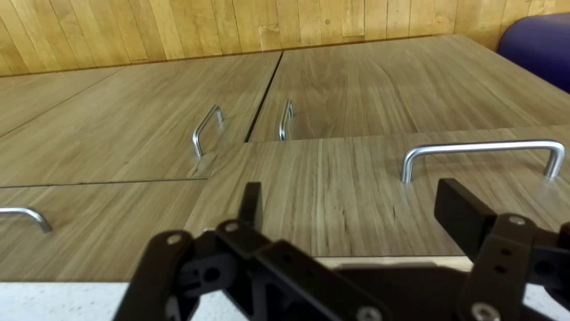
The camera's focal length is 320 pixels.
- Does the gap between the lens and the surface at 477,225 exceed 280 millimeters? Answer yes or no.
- No
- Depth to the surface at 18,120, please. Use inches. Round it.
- Depth: 24 inches.
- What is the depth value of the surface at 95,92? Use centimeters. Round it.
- Roughly 71 centimeters.
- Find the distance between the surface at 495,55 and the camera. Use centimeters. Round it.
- The surface at 495,55 sits about 62 centimeters away.
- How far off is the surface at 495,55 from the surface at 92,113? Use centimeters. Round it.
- roughly 76 centimeters
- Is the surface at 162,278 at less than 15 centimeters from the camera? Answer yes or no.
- Yes
